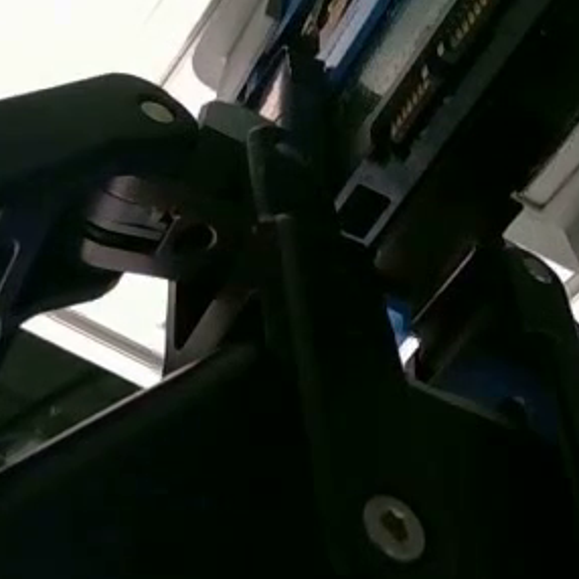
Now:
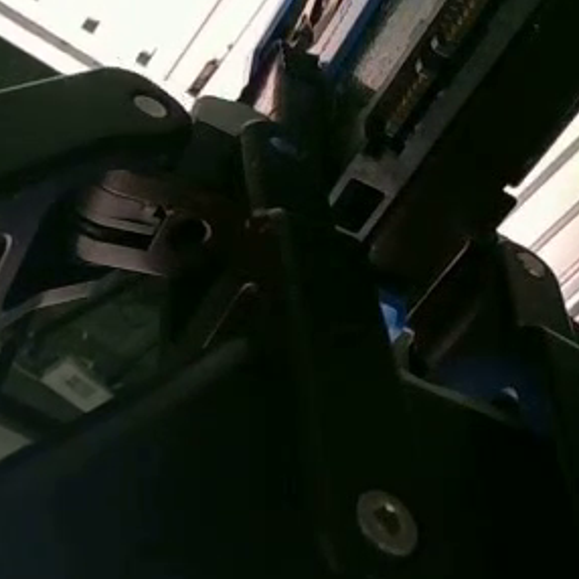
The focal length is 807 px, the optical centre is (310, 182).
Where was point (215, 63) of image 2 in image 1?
hidden
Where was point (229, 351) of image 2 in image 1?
on the gripper
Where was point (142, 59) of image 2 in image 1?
hidden
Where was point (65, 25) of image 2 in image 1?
out of view
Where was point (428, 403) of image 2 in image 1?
on the gripper
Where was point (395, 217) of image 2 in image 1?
moved
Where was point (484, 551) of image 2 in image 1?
on the gripper
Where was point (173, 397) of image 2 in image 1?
on the gripper
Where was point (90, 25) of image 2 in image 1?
out of view
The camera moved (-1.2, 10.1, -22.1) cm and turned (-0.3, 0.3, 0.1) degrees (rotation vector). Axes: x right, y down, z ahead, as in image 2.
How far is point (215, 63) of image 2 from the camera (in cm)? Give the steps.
Match in image 1: hidden, so can't triangulate
Depth by eye ≈ 54.1 cm
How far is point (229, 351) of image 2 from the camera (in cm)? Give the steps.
Match in image 1: it moves with the camera, so can't triangulate
Depth by eye ≈ 8.3 cm
